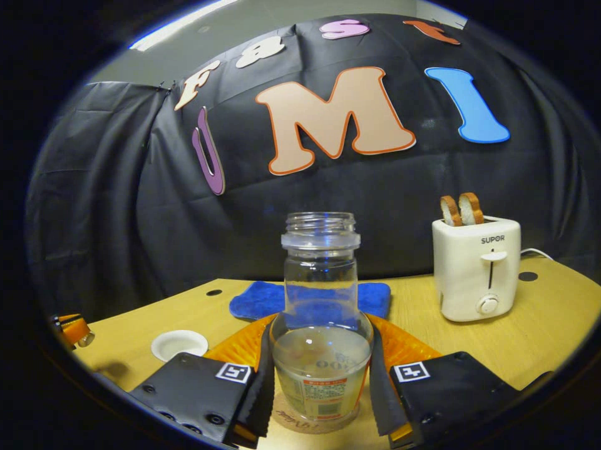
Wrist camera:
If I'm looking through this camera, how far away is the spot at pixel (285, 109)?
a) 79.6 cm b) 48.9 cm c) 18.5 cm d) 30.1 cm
b

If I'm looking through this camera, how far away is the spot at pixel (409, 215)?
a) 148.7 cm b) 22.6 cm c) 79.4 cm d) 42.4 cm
d

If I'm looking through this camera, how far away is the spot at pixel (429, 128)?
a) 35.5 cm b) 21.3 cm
a

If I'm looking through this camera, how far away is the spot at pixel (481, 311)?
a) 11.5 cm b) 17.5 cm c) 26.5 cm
b

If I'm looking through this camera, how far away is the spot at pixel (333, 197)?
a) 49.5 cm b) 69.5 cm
a

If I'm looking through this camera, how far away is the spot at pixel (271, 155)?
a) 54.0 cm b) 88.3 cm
a

